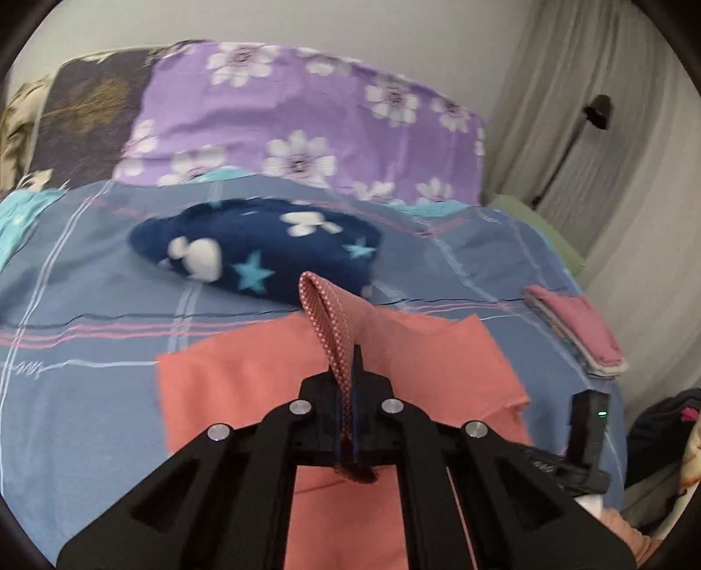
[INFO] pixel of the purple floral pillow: <307, 132>
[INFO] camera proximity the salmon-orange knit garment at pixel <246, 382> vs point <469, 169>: the salmon-orange knit garment at pixel <246, 382>
